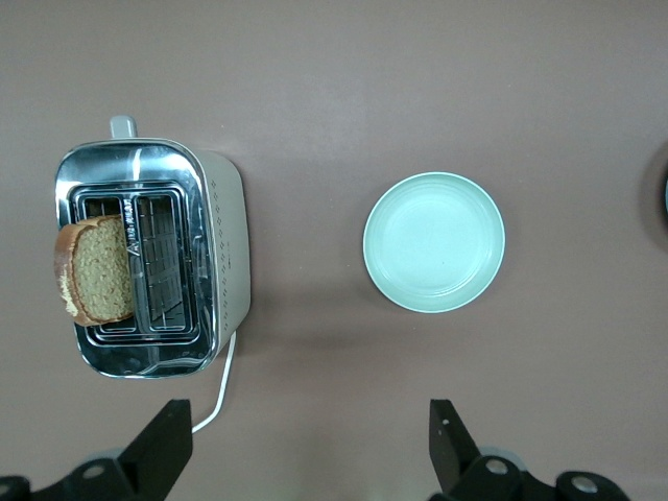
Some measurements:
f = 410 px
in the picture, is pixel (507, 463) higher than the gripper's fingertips No.
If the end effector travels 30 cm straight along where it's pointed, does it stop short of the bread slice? No
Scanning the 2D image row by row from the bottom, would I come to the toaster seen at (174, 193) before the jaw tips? No.
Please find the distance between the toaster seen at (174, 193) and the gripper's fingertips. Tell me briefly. Distance from the fingertips to the toaster: 30.2 cm.
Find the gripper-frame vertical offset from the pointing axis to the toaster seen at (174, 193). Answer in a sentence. The up/down move of the end effector in its own frame that lines it up with the toaster seen at (174, 193) is 10.2 cm up.
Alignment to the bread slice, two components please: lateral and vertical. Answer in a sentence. In the plane normal to the approach direction, the tool must move to align with the bread slice by 22.4 cm to the left and 3.3 cm up.
